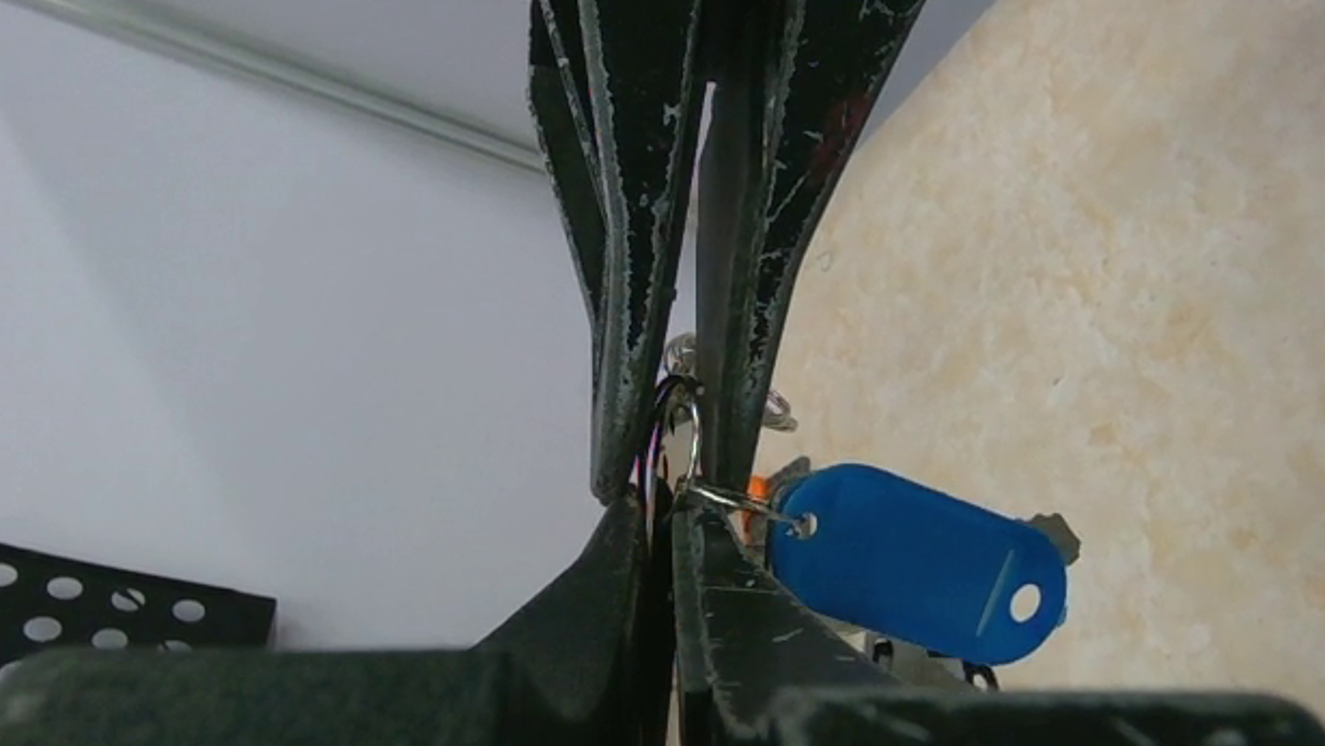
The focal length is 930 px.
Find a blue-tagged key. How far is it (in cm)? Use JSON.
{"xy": [914, 559], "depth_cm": 12.4}
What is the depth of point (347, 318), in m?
0.898
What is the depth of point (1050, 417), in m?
0.611
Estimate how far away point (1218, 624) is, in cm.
46.7
